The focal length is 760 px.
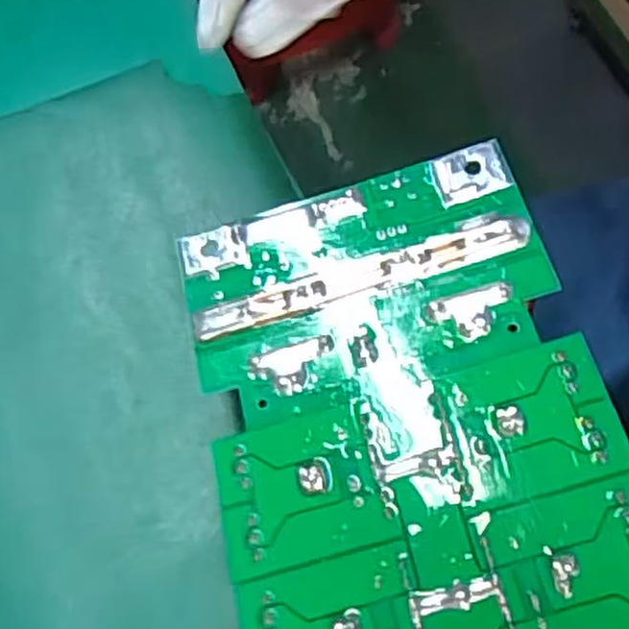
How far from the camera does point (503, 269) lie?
26.6cm

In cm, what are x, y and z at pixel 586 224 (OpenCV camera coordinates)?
(16.9, -5.7, 46.7)

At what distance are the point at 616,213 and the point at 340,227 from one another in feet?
0.854

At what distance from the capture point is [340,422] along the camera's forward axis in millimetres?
259

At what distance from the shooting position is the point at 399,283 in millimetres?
271

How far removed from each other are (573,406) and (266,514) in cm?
10.4

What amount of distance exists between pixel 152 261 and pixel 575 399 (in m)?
0.192

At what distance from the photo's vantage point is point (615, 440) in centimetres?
23.9

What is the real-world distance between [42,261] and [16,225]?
25 millimetres

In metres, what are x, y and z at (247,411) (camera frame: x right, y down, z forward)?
(-0.023, 0.033, 0.268)

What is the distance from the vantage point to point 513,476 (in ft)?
0.789

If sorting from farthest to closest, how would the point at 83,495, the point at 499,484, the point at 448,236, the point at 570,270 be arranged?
the point at 570,270 → the point at 83,495 → the point at 448,236 → the point at 499,484

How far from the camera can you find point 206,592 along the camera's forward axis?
0.291 meters

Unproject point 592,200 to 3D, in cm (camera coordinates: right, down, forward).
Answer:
(17.9, -7.5, 48.5)

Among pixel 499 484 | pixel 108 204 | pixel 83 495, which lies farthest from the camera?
pixel 108 204

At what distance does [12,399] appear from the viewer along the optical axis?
0.318m

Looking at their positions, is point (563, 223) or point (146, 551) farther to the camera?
point (563, 223)

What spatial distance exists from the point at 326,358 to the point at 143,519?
10.0 cm

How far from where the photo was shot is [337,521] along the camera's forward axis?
0.246 meters

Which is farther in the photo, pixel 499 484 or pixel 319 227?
pixel 319 227

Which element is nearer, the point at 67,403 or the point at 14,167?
the point at 67,403

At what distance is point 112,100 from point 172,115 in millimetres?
36

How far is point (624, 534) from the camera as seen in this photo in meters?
0.228
